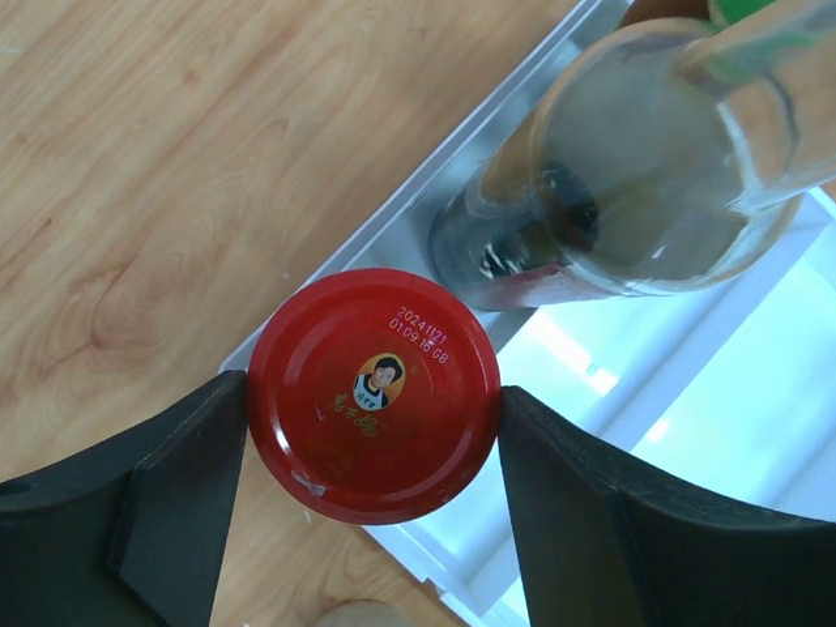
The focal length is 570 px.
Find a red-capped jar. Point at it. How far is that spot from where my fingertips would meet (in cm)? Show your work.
Where the fingertips would meet: pixel (371, 389), depth ≈ 14.9 cm
Red-capped jar: pixel (374, 369), depth ≈ 14.2 cm
Ahead = object depth − fingertip depth = 14.2 − 14.9 = -0.7 cm
Right of the fingertips ≈ 0.1 cm
Down from the fingertips ≈ -0.6 cm
Total distance = √(ahead² + right² + down²) = √((-0.7)² + 0.1² + (-0.6)²) = 0.9 cm
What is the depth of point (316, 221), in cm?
29.5
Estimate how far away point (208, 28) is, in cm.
29.1
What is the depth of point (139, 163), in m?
0.288
